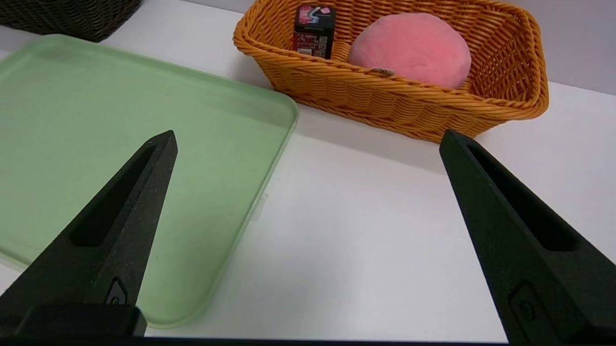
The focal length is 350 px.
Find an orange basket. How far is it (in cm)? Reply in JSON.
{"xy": [386, 98], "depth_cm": 32.9}
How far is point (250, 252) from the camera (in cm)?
29.1
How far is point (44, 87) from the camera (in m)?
0.42
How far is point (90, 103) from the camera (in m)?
0.40
